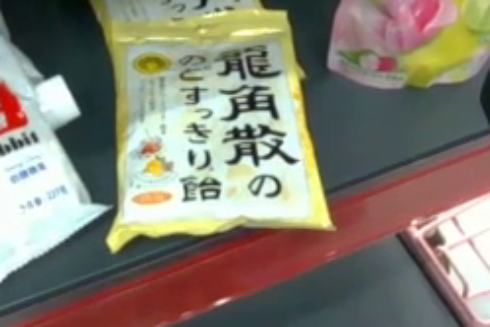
**Planning a pinch grasp on the candy bags at (x=221, y=119): how wide is it? A rough figure will do. Write numbers in words.**
Twelve centimetres.

**In this picture, how far from the camera is the candy bags at (x=221, y=119)? A rough figure will do. Write numbers in words.**
Forty-two centimetres.

